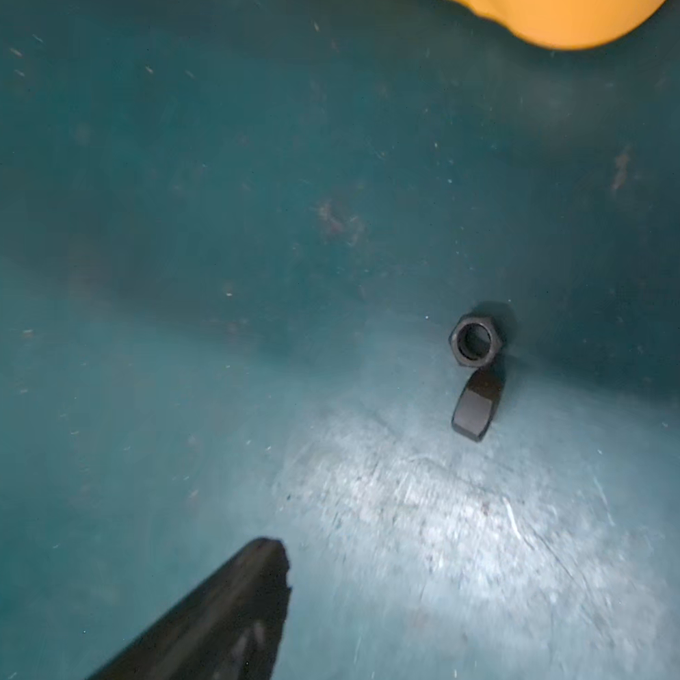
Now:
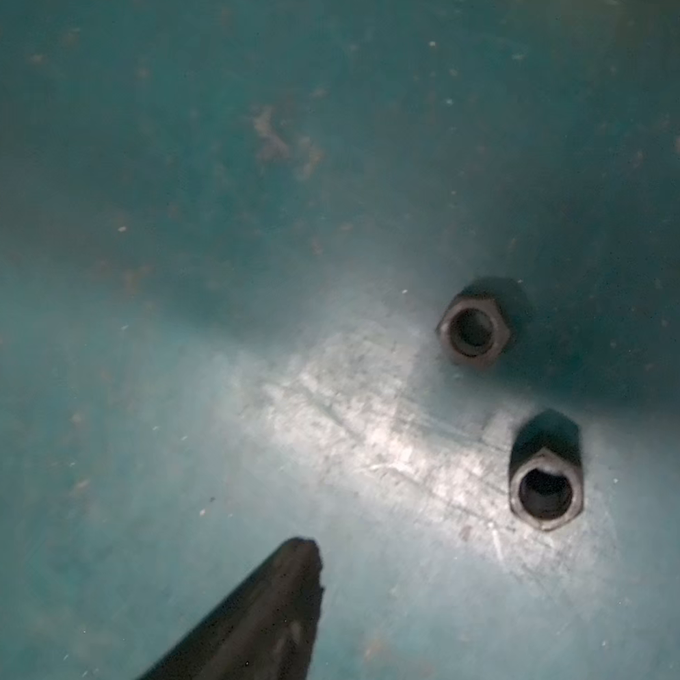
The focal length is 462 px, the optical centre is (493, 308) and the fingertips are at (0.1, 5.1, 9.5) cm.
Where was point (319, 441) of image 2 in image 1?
[369, 441]
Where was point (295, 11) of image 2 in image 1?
[344, 135]
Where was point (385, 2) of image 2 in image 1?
[403, 122]
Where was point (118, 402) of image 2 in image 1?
[222, 425]
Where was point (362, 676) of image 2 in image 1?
[410, 648]
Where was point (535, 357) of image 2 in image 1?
[525, 357]
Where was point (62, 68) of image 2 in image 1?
[193, 191]
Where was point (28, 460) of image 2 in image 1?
[155, 477]
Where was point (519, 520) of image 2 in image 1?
[526, 493]
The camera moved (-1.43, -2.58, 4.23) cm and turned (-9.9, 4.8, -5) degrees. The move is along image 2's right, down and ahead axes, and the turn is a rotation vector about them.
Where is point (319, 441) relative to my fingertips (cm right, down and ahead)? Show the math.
Same point in image 1: (369, 441)
Lens distortion: small
Corrected for the turn = (369, 441) rotated by (9.9, -4.8, 5) degrees = (323, 348)
Disparity in y = 348 − 441 = -93 px
Pixels from centre = 348 − 308 = 40 px
Depth = (focal length × move down − pixels from centre × move ahead) ÷ disparity = (462 × (-2.58) − 40 × 4.23) ÷ (-93) = (-1191.96 − 169.2) ÷ (-93) = -1361.16 ÷ (-93) = 14.6 cm
Right of the camera ≈ -5.5 cm
Down from the camera ≈ 3.9 cm
Offset = (right, down, depth) − fingertips = (-5.5, 3.9, 14.6) − (0.1, 5.1, 9.5) = (-5.6, -1.2, 5.1) cm
Is that point where the fingertips would close? no
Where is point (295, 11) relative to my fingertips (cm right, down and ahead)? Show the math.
Same point in image 1: (344, 135)
Lens distortion: small
Corrected for the turn = (344, 135) rotated by (9.9, -4.8, 5) degrees = (306, 13)
Disparity in x = 306 − 295 = 11 px
Pixels from centre = 306 − 493 = -187 px
Depth = (focal length × move right − pixels from centre × move ahead) ÷ disparity = (462 × (-1.43) − (-187) × 4.23) ÷ 11 = (-660.66 − (-791.01)) ÷ 11 = 130.35 ÷ 11 = 11.8 cm
Right of the camera ≈ -5.1 cm
Down from the camera ≈ -7.1 cm
Offset = (right, down, depth) − fingertips = (-5.1, -7.1, 11.8) − (0.1, 5.1, 9.5) = (-5.2, -12.2, 2.3) cm
Is that point where the fingertips would close? no
